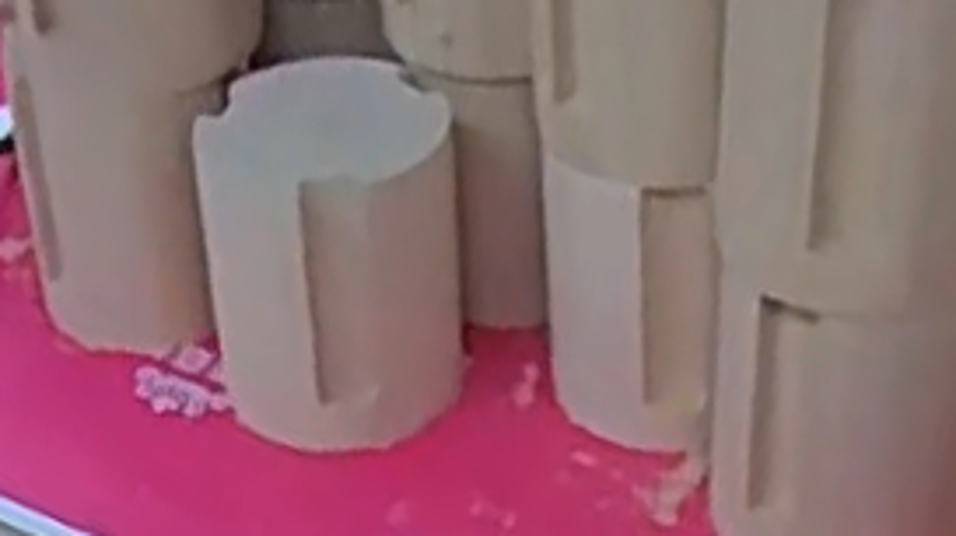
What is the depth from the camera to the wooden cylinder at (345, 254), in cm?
65.1
